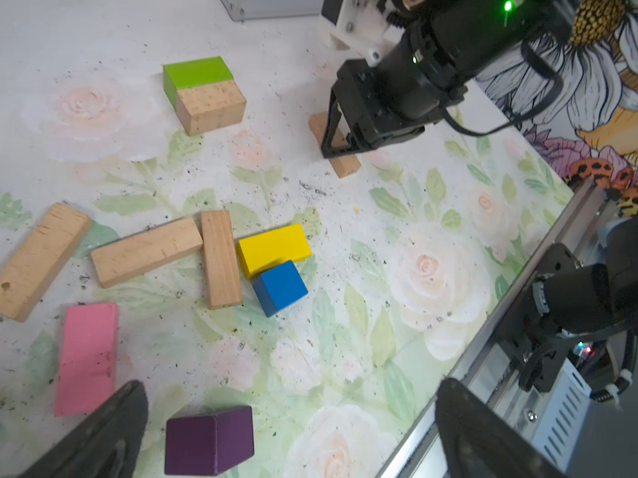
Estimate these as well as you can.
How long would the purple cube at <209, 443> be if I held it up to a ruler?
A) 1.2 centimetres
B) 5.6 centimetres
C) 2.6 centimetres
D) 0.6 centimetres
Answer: B)
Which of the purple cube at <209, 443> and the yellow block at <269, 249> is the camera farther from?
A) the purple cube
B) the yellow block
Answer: B)
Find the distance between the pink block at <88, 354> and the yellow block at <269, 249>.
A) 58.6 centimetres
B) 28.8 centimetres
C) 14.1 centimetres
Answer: C)
